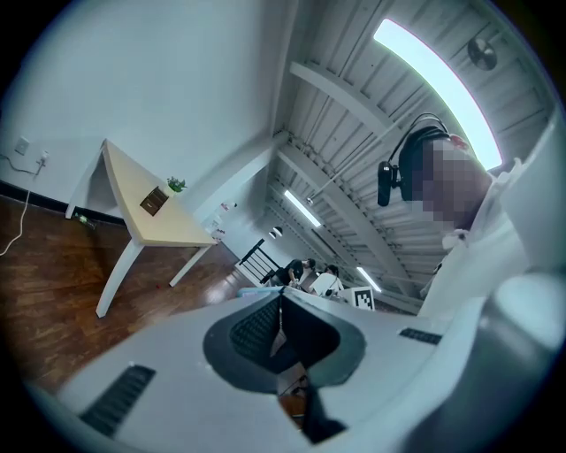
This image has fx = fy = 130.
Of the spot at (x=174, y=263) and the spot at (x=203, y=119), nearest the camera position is the spot at (x=203, y=119).
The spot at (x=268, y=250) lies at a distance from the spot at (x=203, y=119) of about 3.4 m.
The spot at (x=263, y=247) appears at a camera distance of 3.8 m.
